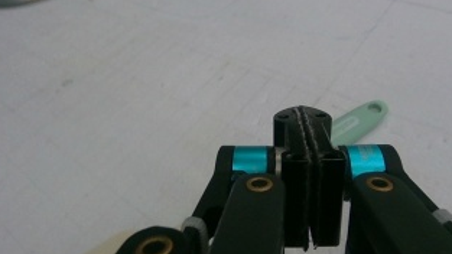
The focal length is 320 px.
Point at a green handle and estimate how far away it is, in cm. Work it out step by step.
Position in the image: (358, 116)
Opposite edges: (351, 109), (365, 135)
Size in the image = sqrt((365 - 351)**2 + (135 - 109)**2) = 30 px
True size ~ 1.8 cm
Depth = focal length * true size / size in the image = 320 * 1.8 / 30 = 19.2 cm
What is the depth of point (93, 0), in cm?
33.9
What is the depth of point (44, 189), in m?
0.182
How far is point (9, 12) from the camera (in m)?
0.346
